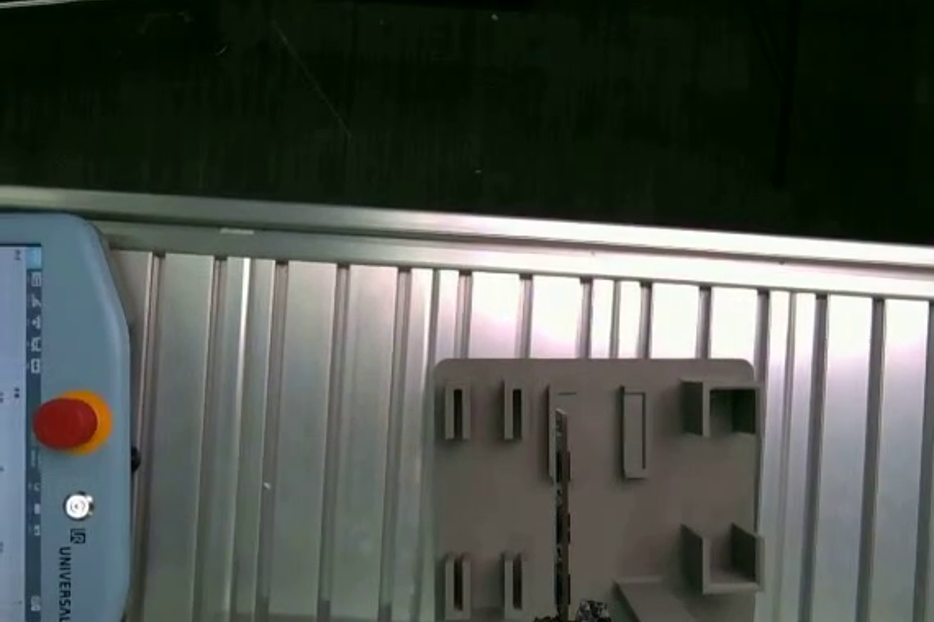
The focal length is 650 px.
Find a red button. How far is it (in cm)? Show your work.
Location: (66, 423)
Edges: (65, 398), (65, 449)
Apparent size = 449 - 398 = 51 px
Real size ~ 2.9 cm
Distance = focal length * real size / apparent size = 650 * 2.9 / 51 = 37.0 cm
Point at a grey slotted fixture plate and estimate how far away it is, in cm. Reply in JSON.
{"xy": [656, 514], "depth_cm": 42.0}
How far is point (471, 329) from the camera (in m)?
0.42
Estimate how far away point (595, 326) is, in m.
0.43
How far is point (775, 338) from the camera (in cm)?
43.2
